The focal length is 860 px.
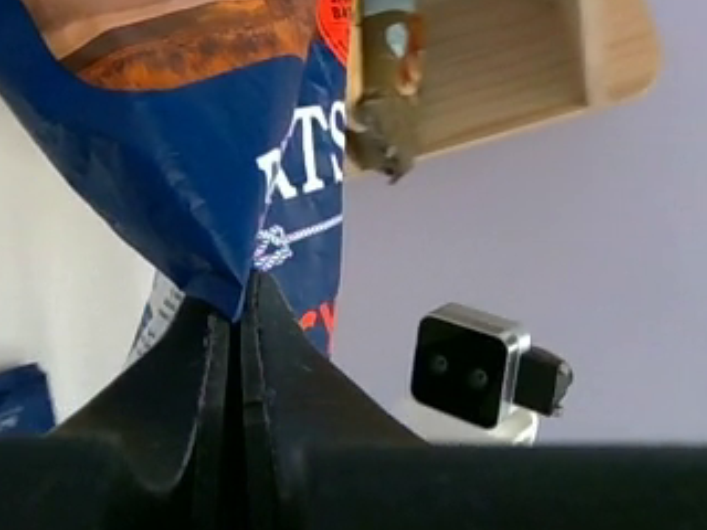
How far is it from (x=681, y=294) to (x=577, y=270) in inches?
3.70

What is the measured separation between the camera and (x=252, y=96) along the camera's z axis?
0.135 m

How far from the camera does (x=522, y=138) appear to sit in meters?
0.904

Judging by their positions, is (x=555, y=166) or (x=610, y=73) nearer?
(x=610, y=73)

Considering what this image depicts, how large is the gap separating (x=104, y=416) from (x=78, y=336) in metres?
0.601

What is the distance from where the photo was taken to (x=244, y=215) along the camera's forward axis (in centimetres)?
12.6

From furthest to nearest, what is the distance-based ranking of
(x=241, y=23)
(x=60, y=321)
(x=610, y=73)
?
1. (x=610, y=73)
2. (x=60, y=321)
3. (x=241, y=23)

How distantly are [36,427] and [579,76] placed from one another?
509 mm

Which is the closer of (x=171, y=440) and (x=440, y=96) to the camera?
(x=171, y=440)

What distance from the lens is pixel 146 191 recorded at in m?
0.121

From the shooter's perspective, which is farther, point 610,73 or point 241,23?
point 610,73

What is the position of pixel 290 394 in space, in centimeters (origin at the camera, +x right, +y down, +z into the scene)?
(-0.7, 1.4, 9.3)

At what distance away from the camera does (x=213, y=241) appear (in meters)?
0.121

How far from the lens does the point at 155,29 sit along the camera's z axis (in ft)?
0.428

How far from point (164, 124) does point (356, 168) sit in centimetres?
64.4

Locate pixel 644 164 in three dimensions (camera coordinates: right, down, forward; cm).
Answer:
(28.1, -10.0, 87.0)

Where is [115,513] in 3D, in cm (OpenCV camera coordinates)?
(-1.1, 1.1, 3.8)

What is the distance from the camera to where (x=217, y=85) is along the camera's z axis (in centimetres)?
13.2

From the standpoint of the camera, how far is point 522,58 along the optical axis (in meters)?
0.755

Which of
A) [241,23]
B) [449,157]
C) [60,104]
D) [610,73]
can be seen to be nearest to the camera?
[60,104]

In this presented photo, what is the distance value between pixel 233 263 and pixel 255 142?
0.070 ft

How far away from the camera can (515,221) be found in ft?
2.937

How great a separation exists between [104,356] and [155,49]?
1.952 ft
